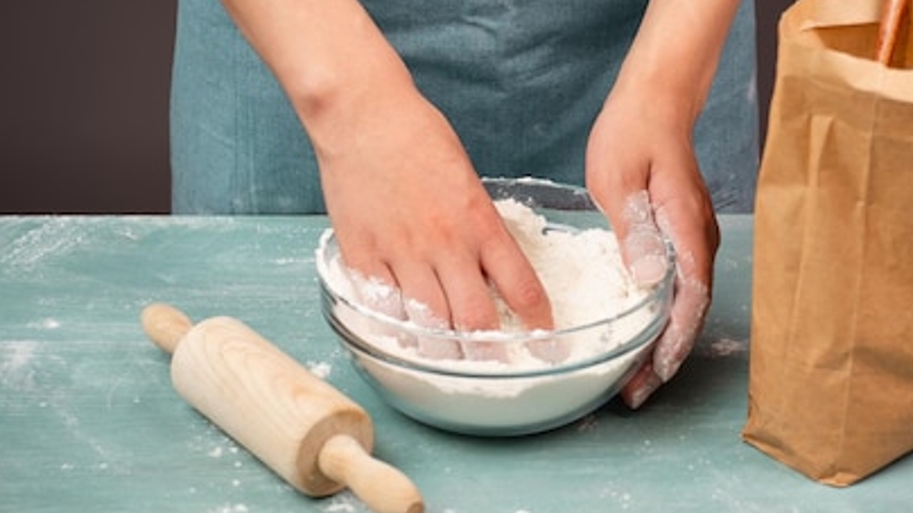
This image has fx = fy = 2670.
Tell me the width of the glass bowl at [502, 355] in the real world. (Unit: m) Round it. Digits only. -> 0.2
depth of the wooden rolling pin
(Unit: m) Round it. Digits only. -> 1.4
